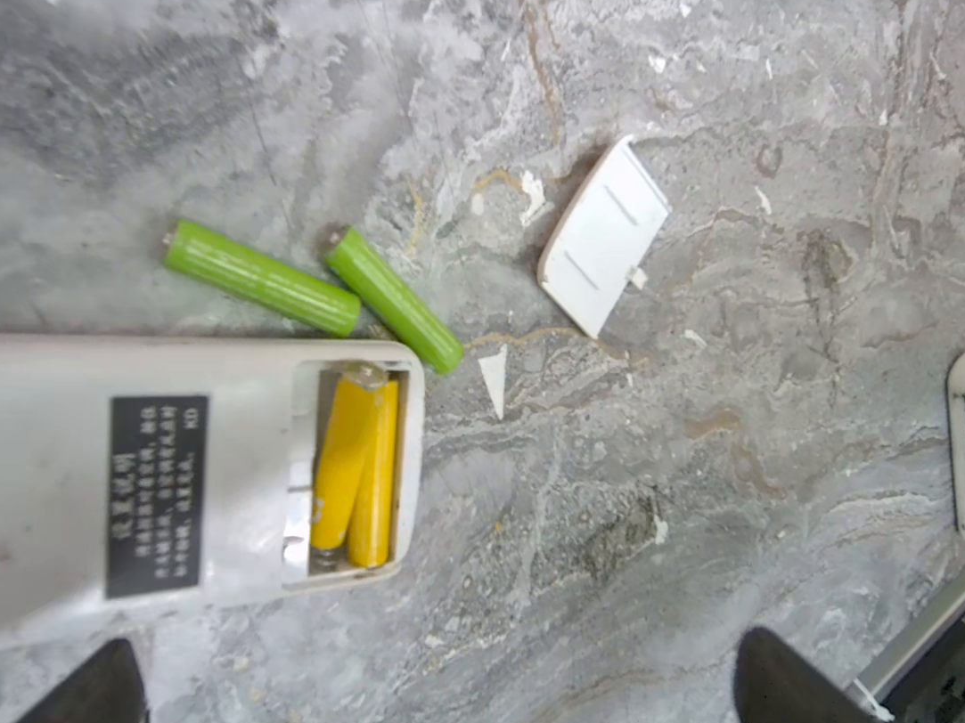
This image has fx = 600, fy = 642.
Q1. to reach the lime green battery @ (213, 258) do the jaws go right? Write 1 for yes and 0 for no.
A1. 0

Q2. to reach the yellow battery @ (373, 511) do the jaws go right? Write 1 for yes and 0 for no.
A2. 0

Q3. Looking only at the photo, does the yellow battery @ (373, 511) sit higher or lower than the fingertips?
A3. higher

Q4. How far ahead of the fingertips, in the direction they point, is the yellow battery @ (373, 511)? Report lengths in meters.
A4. 0.048

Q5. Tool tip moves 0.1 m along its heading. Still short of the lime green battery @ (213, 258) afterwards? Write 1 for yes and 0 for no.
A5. 0

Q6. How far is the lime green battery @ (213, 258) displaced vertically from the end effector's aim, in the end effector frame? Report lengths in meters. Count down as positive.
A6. -0.043

